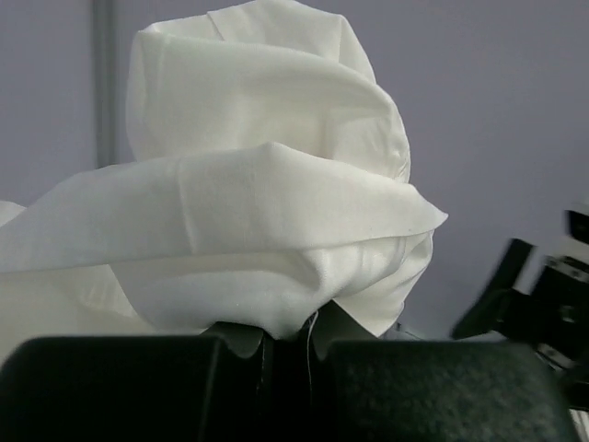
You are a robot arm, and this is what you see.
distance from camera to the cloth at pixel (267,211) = 9.6 cm
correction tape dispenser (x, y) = No correction tape dispenser in this image
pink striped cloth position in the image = Not in the image
